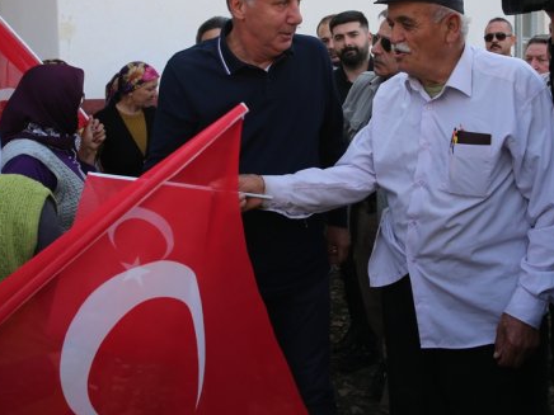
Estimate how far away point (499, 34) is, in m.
5.47
